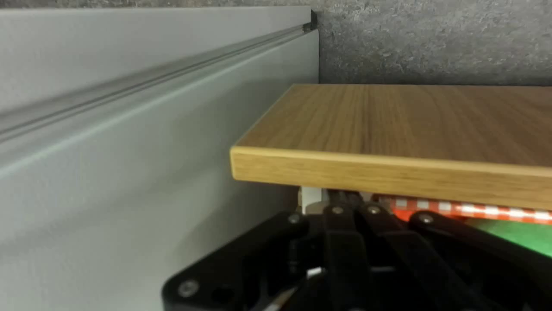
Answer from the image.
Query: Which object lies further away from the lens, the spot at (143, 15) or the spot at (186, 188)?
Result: The spot at (186, 188)
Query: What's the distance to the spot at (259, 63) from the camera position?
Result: 415 mm
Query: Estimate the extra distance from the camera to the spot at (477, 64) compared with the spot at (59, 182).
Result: 684 mm
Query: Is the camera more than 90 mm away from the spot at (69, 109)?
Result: Yep
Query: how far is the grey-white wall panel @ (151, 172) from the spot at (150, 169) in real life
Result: 3 mm
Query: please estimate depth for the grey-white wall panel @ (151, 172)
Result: 215 mm
